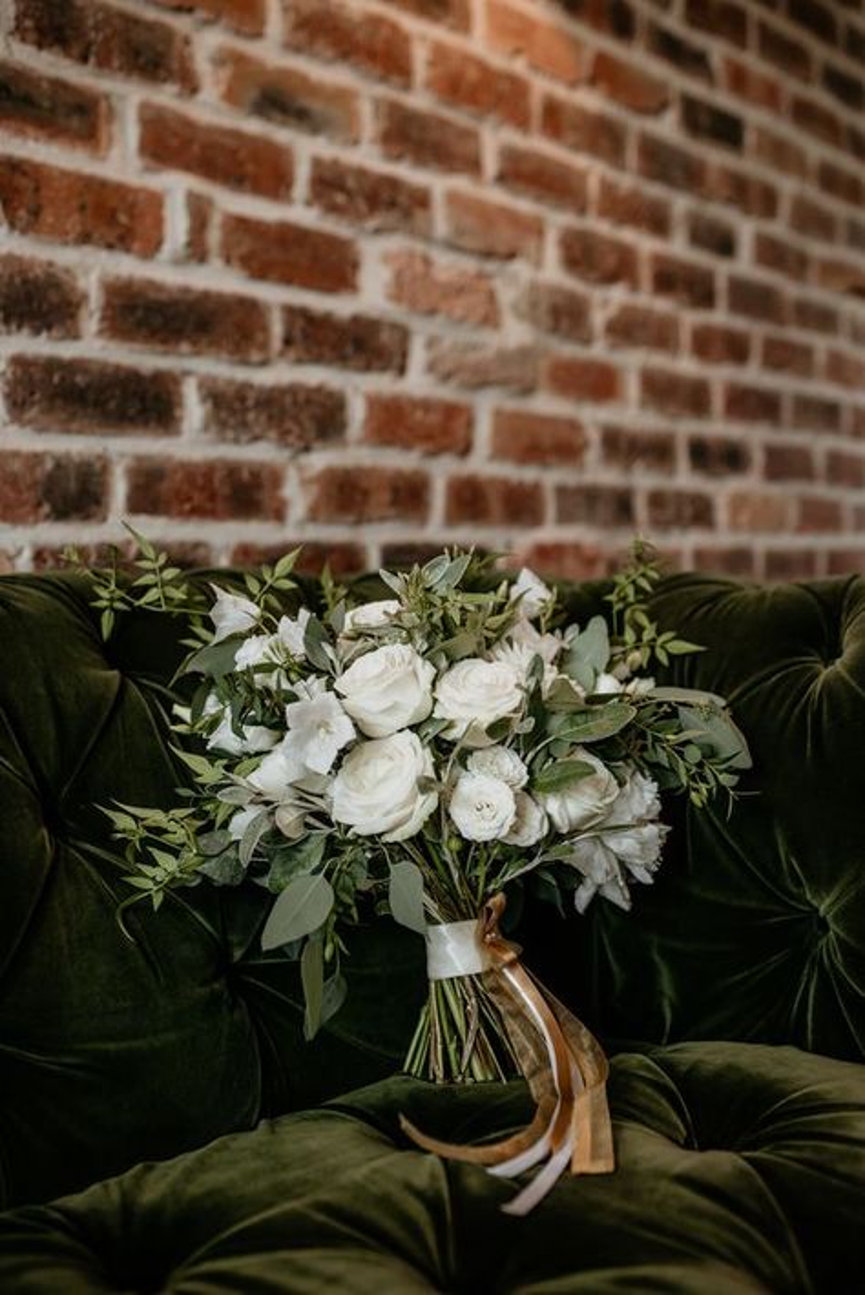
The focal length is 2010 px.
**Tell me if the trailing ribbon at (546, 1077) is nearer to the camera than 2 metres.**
Yes.

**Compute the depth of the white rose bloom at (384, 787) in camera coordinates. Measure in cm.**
141.1 centimetres.

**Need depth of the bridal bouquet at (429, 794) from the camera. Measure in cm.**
143.1 centimetres.

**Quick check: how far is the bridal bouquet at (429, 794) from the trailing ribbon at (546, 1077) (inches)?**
8.8 inches.

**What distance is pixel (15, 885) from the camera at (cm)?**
147.7 centimetres.

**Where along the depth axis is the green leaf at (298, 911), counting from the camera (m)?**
1.430 metres.

